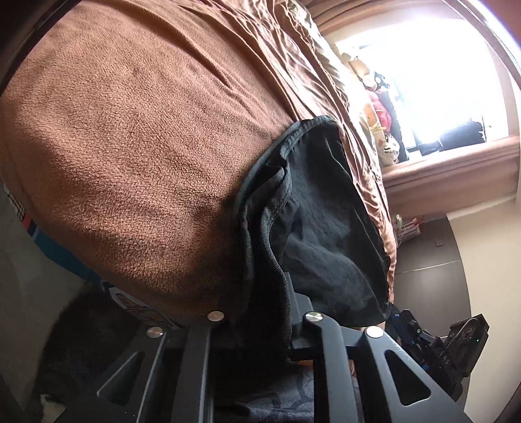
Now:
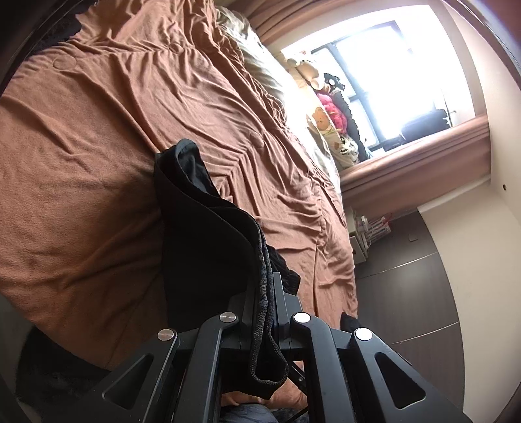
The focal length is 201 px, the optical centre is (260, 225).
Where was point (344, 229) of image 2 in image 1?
[390, 224]
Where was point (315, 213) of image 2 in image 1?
[376, 205]
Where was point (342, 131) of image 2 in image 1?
[386, 129]
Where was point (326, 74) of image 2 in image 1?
[375, 72]
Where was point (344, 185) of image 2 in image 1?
[384, 182]
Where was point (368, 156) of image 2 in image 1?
[407, 157]
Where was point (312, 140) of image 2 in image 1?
[364, 134]
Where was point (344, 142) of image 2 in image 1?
[387, 141]
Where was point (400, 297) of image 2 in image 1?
[422, 299]
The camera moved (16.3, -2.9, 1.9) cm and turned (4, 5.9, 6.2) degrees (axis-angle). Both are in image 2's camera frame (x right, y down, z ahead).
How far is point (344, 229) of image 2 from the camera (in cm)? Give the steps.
Same point in image 1: (390, 224)
Lens distortion: too large to triangulate
Depth: about 94.9 cm
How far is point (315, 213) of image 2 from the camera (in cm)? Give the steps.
Same point in image 1: (376, 205)
Lens distortion: too large to triangulate
Depth: about 69.1 cm
